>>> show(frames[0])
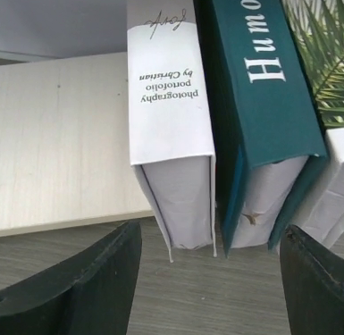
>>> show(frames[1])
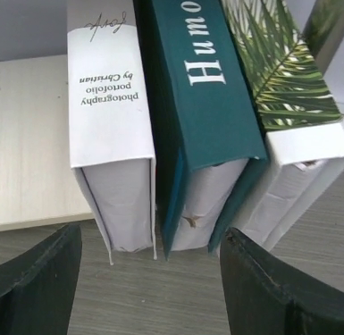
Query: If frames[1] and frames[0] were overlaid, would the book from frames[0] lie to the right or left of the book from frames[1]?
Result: Right.
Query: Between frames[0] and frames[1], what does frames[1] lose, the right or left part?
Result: Left.
